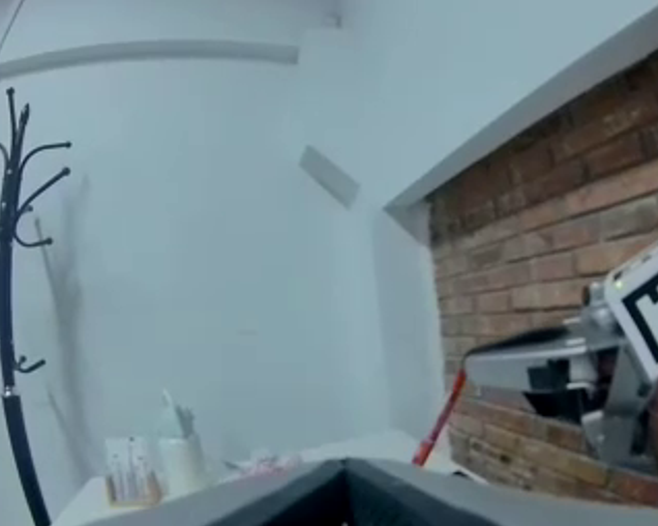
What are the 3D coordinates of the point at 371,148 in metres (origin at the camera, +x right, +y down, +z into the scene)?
(0.137, -0.377, 1.003)

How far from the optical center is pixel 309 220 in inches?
41.17

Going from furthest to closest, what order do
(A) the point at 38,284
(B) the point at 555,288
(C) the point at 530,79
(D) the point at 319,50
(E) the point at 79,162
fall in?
(D) the point at 319,50 → (E) the point at 79,162 → (A) the point at 38,284 → (B) the point at 555,288 → (C) the point at 530,79

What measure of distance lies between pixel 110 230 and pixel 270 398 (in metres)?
0.718

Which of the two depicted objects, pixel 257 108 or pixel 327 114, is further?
pixel 257 108

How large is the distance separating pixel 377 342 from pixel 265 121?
0.853m

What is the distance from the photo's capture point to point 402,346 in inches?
35.05

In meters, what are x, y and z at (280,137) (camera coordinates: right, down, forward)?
(-0.170, -0.447, 1.084)

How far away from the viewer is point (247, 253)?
0.962 meters

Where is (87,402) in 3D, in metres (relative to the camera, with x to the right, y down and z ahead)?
(-0.717, 0.392, 0.726)

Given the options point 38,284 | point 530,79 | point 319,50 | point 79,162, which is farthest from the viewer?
point 319,50

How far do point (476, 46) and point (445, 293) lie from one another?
64.0 centimetres

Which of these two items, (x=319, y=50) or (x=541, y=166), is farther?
(x=319, y=50)

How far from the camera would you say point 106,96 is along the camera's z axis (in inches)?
36.61

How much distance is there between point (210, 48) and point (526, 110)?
1.121 metres

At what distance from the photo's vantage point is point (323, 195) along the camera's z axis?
108.2 centimetres

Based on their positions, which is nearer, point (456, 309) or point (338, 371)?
point (456, 309)

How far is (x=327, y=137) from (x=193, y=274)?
591 mm

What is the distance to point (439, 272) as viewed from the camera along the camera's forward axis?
0.932 m

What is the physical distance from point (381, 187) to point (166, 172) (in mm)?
684

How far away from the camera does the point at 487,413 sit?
0.706 metres

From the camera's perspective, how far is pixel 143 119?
95.4cm

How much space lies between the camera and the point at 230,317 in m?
0.905
